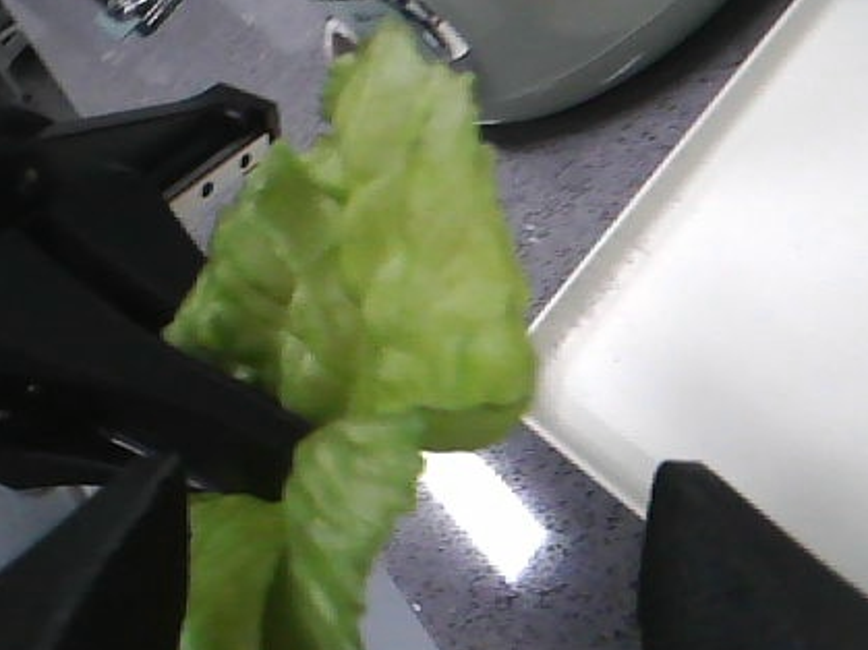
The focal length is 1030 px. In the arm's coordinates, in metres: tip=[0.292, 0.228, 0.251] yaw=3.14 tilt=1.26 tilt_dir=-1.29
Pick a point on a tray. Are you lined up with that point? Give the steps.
Tray: at (829, 311)
Going straight down, the gripper lands at: (419, 538)
Gap right in the image: about 0.015 m
Gap up in the image: about 0.163 m
Image right, in the arm's axes = (cos(yaw), sin(yaw)) = (cos(3.14), sin(3.14)) = (-1.000, 0.002)
Image up, in the arm's axes = (-sin(yaw), cos(yaw)) = (-0.002, -1.000)
Move = gap right * image right + gap up * image up = 0.015 * (-1.000, 0.002) + 0.163 * (-0.002, -1.000) = (-0.015, -0.163) m
Goal = tip + move = (0.292, 0.228) + (-0.015, -0.163) = (0.277, 0.065) m
Length of the move = sqrt((-0.015)^2 + (-0.163)^2) = 0.164 m
Lined up (within 0.02 m)? 0.164 >= 0.02, so no
